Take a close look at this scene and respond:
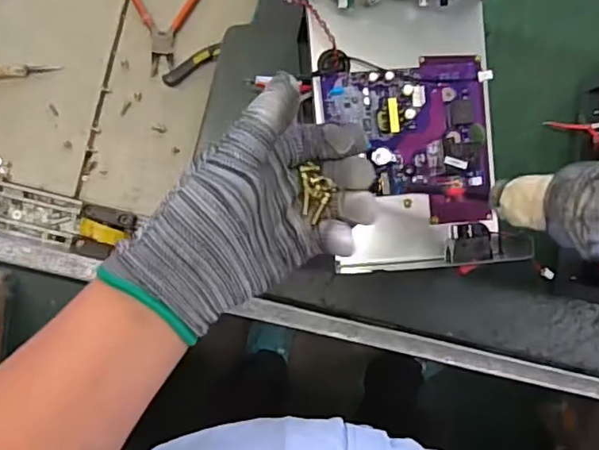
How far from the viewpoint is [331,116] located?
46.1 centimetres

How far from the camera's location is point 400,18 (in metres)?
0.503

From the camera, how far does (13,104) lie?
2.183 feet

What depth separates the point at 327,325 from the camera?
609 mm

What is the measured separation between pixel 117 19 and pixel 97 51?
0.043 m

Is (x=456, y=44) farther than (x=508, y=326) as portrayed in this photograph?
No

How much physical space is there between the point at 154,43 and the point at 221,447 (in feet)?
1.542

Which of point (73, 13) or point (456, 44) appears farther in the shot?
point (73, 13)

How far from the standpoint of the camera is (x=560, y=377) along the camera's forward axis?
0.606 meters

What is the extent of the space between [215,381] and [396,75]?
697 mm

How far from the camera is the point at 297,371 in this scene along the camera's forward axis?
1364 mm

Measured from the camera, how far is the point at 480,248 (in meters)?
0.426

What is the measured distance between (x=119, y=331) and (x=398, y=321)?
1.142 feet

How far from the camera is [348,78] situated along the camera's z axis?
1.516 ft

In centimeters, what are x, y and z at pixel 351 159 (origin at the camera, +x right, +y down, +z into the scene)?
(3.4, -4.2, 37.1)

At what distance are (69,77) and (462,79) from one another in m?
0.431

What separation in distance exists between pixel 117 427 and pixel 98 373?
0.035m

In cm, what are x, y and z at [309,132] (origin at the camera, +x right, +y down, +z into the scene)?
(0.8, -5.9, 38.0)

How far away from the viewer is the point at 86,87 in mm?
667

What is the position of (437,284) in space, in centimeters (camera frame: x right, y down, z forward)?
(14.6, 6.2, 59.9)
